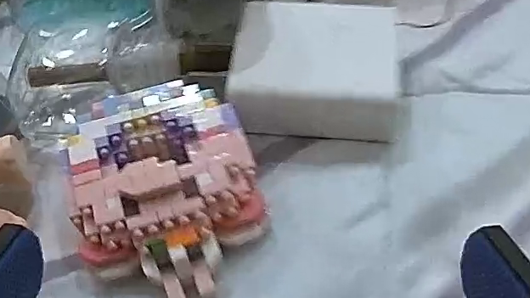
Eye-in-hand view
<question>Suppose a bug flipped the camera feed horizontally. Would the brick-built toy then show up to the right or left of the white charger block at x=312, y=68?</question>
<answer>right</answer>
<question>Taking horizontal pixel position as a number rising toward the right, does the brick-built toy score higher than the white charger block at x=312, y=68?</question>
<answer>no</answer>
